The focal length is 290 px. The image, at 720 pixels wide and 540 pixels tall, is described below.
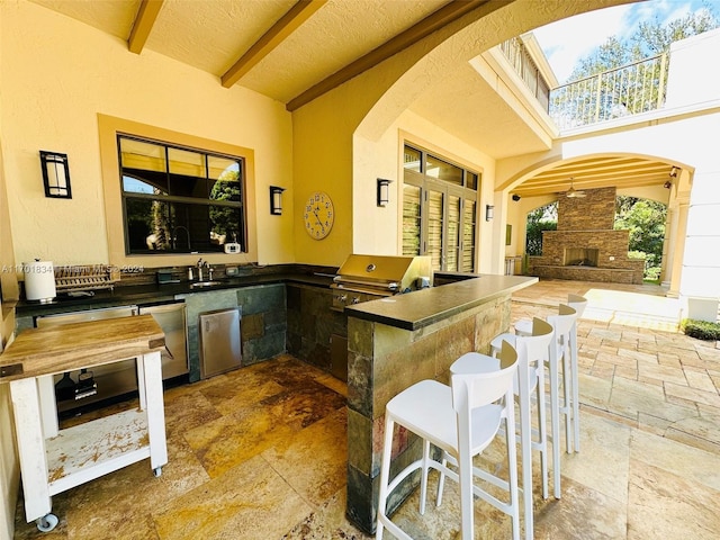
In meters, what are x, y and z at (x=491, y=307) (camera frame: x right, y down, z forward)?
(1.06, 0.31, 2.38)

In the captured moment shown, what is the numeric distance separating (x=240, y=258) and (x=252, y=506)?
278cm

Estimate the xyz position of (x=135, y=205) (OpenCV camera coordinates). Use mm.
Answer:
(-2303, -664, 3012)

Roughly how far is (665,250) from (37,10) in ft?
44.6

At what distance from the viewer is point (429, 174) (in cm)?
458

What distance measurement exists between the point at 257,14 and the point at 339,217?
192cm

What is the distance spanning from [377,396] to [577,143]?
622 centimetres

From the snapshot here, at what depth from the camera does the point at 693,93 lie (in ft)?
14.0

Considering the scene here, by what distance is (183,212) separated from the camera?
3.33 meters

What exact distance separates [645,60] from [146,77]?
23.6 feet

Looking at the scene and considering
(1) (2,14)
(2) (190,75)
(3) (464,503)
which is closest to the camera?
(3) (464,503)

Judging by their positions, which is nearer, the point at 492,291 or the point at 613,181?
the point at 492,291

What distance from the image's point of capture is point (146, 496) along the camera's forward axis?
159cm

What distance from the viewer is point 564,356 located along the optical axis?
181 cm

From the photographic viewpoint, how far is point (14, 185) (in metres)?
2.35

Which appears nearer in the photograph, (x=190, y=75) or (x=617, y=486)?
(x=617, y=486)

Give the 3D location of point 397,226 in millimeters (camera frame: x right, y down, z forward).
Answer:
(510, -586, 3973)

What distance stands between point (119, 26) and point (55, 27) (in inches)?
18.0

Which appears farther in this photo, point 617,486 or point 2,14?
point 2,14

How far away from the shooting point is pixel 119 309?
2279 mm

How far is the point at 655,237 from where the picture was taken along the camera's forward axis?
10.8 metres

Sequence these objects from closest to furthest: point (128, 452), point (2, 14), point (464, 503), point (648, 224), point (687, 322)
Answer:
point (464, 503) < point (128, 452) < point (2, 14) < point (687, 322) < point (648, 224)

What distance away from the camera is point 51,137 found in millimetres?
2480
